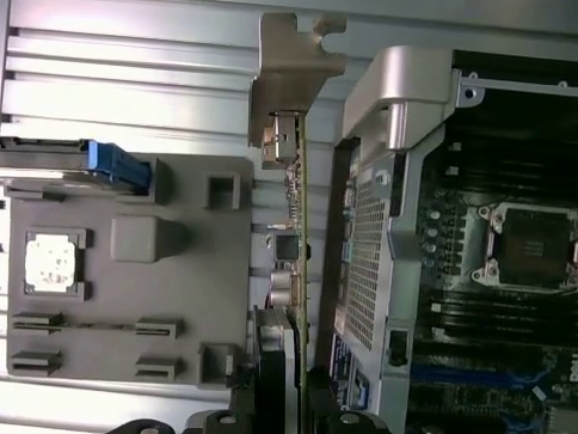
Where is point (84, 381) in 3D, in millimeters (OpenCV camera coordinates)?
(-192, 155, 419)

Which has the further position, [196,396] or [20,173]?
[196,396]

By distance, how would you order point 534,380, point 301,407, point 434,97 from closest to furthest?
point 301,407, point 434,97, point 534,380

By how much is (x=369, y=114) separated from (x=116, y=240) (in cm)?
17.7

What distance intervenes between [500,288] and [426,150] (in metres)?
0.199

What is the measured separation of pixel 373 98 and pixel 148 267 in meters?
0.251

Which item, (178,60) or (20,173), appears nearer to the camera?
(20,173)

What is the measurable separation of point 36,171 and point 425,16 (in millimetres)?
362

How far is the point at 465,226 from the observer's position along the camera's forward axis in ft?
1.381

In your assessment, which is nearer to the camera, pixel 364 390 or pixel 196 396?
pixel 364 390

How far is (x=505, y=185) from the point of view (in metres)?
0.424

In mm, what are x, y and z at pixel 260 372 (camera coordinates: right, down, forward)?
(-8, 47, 139)

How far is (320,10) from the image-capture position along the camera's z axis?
1.452ft

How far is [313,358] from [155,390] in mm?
150

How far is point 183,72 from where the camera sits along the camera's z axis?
1.423ft

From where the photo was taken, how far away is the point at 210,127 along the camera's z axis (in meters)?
0.434

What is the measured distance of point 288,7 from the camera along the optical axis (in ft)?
1.447

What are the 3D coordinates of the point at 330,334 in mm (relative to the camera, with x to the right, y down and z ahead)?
(36, 104, 416)

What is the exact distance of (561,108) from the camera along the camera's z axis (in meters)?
0.311

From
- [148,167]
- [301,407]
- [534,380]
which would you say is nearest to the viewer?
[301,407]

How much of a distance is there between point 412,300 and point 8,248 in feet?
1.203

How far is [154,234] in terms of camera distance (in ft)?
0.928

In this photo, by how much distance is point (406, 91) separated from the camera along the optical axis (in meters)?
0.270
